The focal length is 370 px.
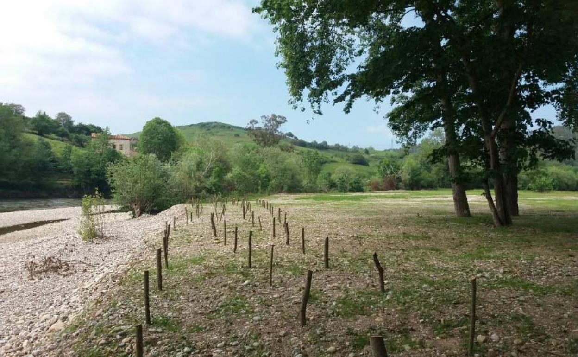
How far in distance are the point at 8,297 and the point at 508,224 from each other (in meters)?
22.1

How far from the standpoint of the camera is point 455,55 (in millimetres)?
17453

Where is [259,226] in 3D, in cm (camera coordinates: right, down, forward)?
(-174, 284, 2195)

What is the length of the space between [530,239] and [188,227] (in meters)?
18.0

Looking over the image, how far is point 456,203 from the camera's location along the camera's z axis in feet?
79.6

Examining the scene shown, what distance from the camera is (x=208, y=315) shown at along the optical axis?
830 cm

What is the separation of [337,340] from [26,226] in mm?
42246

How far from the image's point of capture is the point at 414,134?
2573cm

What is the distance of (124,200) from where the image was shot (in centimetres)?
4053

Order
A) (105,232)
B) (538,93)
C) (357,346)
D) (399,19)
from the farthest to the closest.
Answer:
(105,232), (399,19), (538,93), (357,346)

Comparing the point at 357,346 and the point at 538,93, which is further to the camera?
the point at 538,93

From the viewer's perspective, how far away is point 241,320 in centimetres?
796

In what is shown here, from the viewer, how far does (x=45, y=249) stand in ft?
73.4

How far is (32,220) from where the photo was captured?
140 ft

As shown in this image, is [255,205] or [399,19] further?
[255,205]

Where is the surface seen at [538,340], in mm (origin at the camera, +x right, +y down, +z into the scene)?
(4270, 2758, 6332)

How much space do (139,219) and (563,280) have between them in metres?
36.8

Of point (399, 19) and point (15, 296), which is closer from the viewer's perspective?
point (15, 296)

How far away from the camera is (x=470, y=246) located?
14.4 metres

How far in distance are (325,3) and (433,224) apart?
13.3 m

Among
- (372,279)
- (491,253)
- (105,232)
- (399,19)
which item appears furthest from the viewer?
(105,232)

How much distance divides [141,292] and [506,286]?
31.4 feet

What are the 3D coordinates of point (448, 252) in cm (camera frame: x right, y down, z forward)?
(573, 267, 1331)
